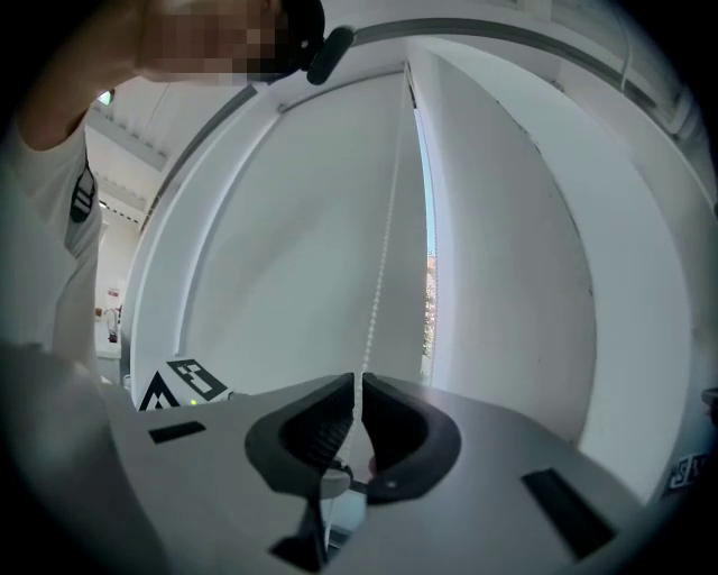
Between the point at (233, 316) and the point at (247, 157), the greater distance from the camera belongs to the point at (247, 157).
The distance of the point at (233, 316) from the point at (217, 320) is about 0.075 meters.
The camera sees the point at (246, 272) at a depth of 0.349 meters.
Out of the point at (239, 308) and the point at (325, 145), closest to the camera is the point at (239, 308).
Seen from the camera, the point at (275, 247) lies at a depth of 0.339 meters.
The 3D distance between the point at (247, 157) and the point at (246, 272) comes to 0.681 meters.
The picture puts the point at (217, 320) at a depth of 0.348 meters.
